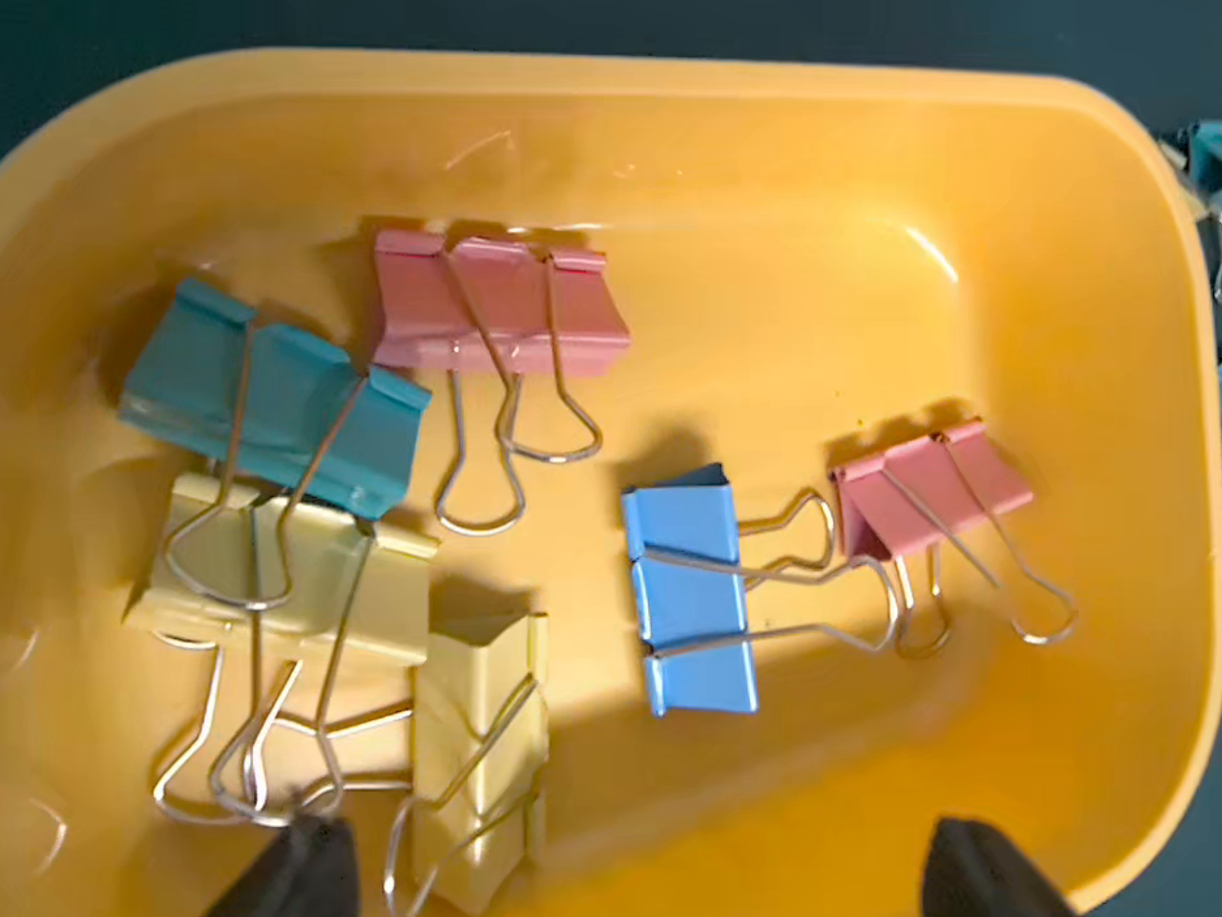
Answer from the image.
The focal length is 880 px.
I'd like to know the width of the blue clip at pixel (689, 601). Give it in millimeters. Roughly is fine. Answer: 26 mm
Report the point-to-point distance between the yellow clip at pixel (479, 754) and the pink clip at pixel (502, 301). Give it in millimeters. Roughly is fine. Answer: 83 mm
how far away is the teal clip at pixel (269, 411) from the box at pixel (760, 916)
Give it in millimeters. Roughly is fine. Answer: 133 mm
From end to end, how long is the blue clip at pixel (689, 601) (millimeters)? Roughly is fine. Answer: 51 mm
